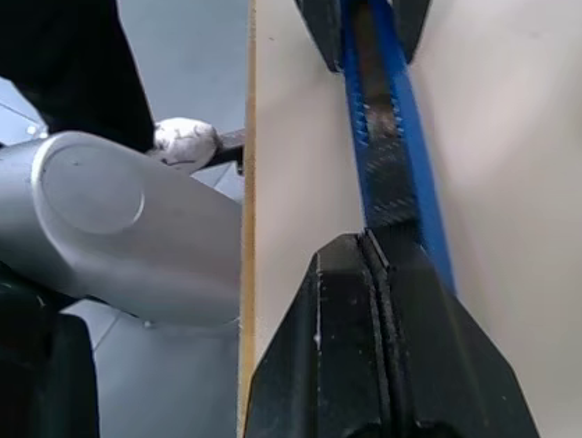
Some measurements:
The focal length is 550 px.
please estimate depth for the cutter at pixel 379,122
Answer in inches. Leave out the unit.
4.7
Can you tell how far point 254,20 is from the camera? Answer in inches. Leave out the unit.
6.6
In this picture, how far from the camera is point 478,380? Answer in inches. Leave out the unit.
2.4
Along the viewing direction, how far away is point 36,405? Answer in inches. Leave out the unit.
10.0
